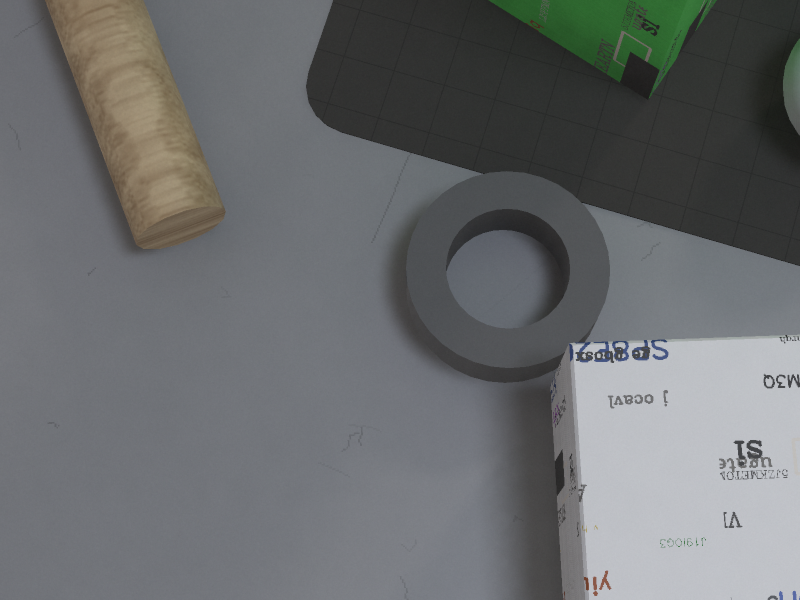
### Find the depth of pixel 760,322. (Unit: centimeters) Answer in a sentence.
The depth is 43.2 cm.

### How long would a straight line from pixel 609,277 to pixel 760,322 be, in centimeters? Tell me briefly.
Looks like 4.7 cm.

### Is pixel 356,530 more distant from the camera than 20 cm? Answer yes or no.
Yes.

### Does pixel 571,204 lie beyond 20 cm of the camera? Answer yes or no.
Yes.

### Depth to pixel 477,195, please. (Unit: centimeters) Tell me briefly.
Around 42.1 cm.

